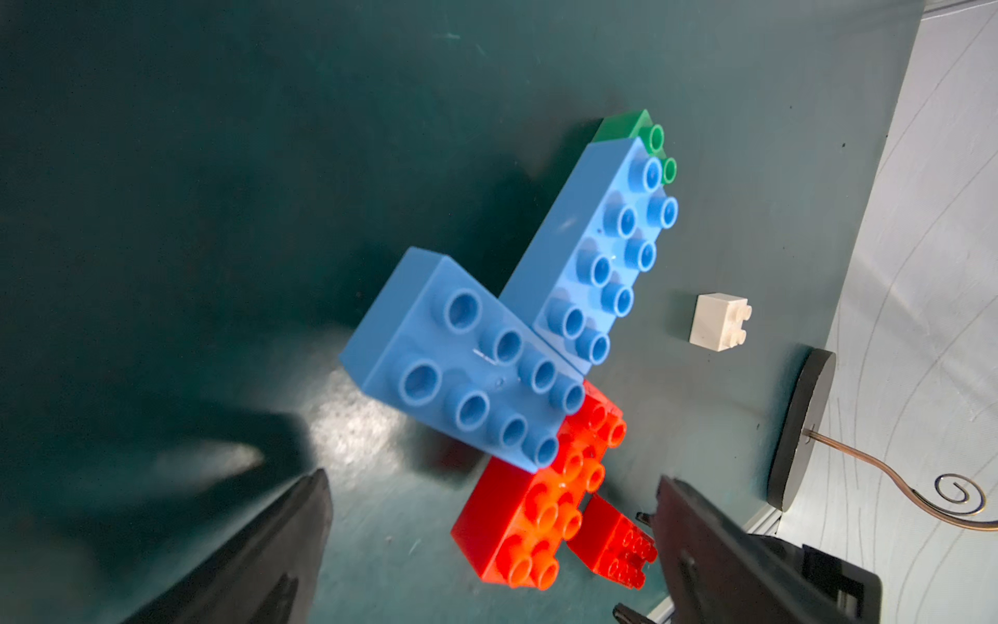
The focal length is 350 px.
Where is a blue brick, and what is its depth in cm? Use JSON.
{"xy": [442, 354], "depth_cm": 7.4}
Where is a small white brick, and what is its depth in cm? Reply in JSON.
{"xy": [722, 310], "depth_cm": 22.2}
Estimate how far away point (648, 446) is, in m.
0.233
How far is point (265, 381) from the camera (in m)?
0.090
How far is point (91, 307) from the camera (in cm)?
6.9
